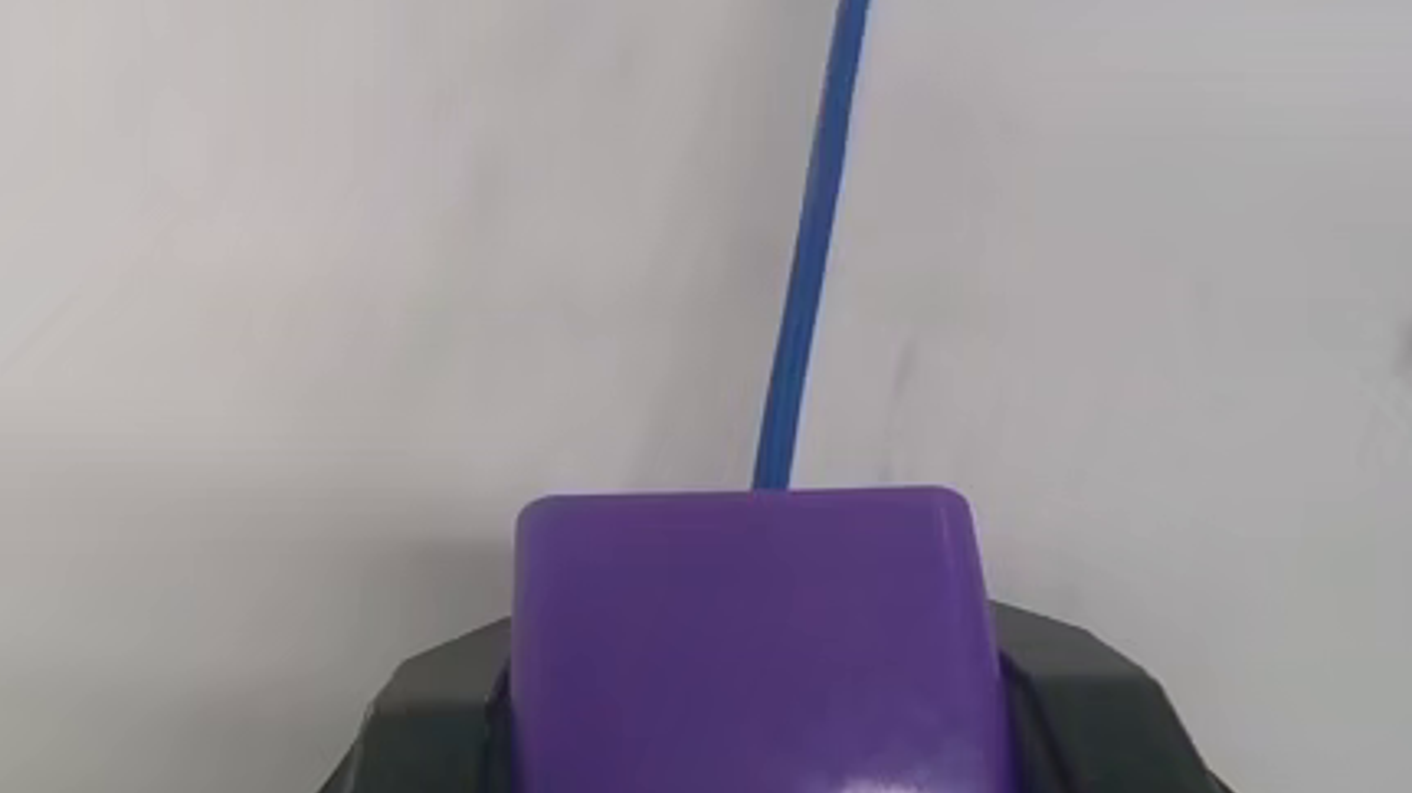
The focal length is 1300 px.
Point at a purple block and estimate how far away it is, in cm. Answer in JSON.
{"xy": [761, 748], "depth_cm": 7.5}
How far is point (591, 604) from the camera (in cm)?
8.0
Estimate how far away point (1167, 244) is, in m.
0.12
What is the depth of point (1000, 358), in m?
0.11
